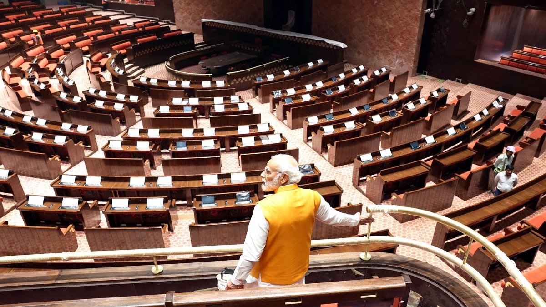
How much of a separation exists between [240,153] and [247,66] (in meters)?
7.49

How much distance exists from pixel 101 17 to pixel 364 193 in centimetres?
1679

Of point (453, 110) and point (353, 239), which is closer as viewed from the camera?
point (353, 239)

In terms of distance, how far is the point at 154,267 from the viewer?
2.39 m

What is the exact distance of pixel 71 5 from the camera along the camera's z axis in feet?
70.7

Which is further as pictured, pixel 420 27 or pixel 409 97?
pixel 420 27

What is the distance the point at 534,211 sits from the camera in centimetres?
556

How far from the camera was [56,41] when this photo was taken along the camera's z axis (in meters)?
14.1

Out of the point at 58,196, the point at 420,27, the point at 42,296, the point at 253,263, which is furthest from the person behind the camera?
the point at 420,27

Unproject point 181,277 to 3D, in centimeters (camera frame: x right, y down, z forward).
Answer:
(-57, 77, 237)

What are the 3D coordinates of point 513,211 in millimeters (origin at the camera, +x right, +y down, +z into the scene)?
(3419, 830, 5414)

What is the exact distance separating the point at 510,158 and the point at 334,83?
16.4 ft

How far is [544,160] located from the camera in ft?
23.0

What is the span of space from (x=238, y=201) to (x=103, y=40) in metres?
11.5

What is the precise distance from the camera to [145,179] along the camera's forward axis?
19.0ft

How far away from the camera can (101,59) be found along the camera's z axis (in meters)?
12.8

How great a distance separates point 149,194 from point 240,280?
162 inches

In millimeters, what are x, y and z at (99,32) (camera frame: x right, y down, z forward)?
(-7022, -4891, 15414)

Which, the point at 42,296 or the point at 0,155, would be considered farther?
the point at 0,155

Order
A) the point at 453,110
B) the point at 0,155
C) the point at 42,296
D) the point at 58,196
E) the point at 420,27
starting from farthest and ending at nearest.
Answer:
the point at 420,27
the point at 453,110
the point at 0,155
the point at 58,196
the point at 42,296

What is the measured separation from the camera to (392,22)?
11430 mm

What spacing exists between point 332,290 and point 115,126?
7.38m

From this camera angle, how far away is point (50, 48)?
13391mm
